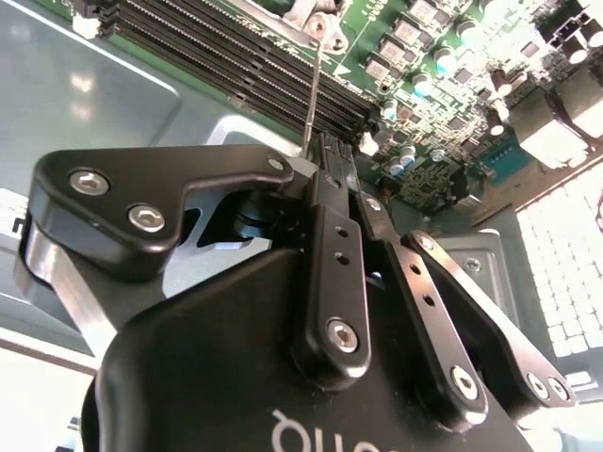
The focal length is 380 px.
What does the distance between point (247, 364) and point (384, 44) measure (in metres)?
0.157

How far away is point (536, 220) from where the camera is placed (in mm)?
178

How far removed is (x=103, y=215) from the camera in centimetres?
7.1

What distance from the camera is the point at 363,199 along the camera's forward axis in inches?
5.30

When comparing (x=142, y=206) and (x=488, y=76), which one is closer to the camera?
(x=142, y=206)

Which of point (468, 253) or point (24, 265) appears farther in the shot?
point (468, 253)

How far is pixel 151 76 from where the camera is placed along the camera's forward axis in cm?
20.0

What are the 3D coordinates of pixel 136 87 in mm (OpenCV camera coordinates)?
(-85, -72, 193)

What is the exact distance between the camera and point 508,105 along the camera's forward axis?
0.614ft

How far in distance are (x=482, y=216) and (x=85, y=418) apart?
0.678 ft

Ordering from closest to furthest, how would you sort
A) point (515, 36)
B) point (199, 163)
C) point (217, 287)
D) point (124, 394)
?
point (124, 394) → point (217, 287) → point (199, 163) → point (515, 36)

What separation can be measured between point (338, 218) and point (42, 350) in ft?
0.321

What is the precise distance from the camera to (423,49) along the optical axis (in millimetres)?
173

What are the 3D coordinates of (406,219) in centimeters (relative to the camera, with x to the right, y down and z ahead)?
(7.1, -0.3, 24.9)

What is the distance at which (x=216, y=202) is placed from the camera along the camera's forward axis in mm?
103

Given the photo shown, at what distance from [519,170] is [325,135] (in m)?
0.111

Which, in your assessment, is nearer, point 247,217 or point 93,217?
point 93,217

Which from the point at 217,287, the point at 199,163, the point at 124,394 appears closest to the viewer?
the point at 124,394

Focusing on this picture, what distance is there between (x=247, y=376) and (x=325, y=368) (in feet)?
0.044

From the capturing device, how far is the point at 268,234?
0.391 feet

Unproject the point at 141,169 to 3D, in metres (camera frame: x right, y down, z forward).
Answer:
(-0.036, -0.013, 0.086)

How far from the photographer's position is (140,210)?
76mm

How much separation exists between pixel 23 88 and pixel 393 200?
20.6 centimetres
